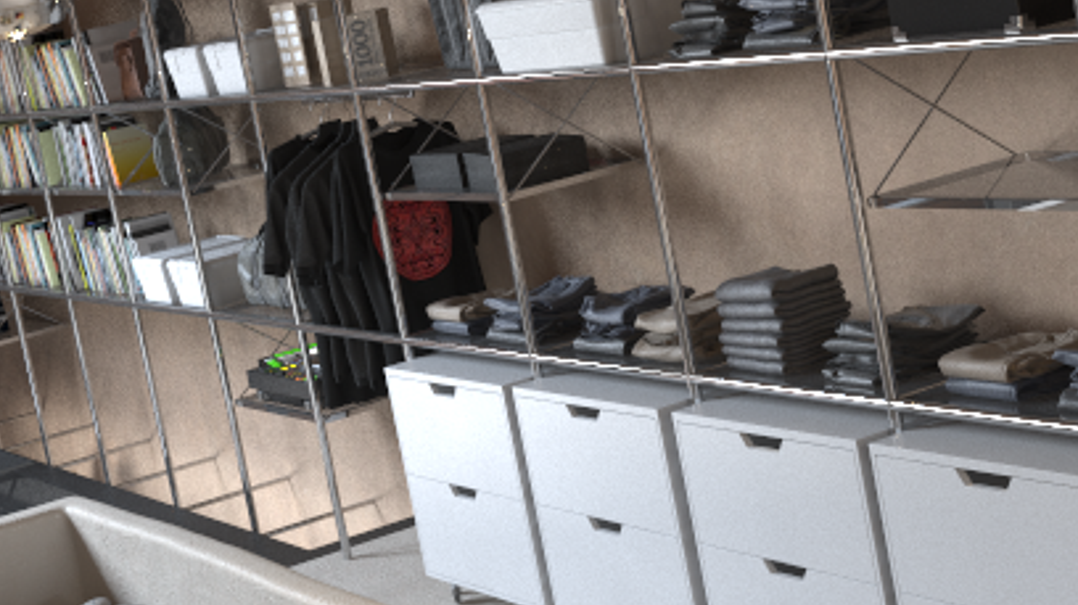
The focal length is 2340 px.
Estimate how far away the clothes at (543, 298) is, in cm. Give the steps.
Edge pixels: (489, 299), (596, 291)
Real span: about 22.9 cm
Span in pixels = sqrt((596 - 489)^2 + (299 - 291)^2) = 107 px
Distance from the camera = focal length * real span / span in pixels = 2340 * 22.9 / 107 = 500.8 cm
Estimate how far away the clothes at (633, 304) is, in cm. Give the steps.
Edge pixels: (582, 313), (672, 297)
Real span: about 18.6 cm
Span in pixels = sqrt((672 - 582)^2 + (313 - 297)^2) = 91 px
Distance from the camera = focal length * real span / span in pixels = 2340 * 18.6 / 91 = 478.3 cm
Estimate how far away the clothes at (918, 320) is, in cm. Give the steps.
Edge pixels: (839, 325), (978, 318)
Real span: about 23.9 cm
Span in pixels = sqrt((978 - 839)^2 + (325 - 318)^2) = 139 px
Distance from the camera = focal length * real span / span in pixels = 2340 * 23.9 / 139 = 402.3 cm
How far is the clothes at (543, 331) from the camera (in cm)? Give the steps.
Edge pixels: (487, 334), (579, 330)
Real span: about 19.8 cm
Span in pixels = sqrt((579 - 487)^2 + (334 - 330)^2) = 92 px
Distance from the camera = focal length * real span / span in pixels = 2340 * 19.8 / 92 = 503.6 cm
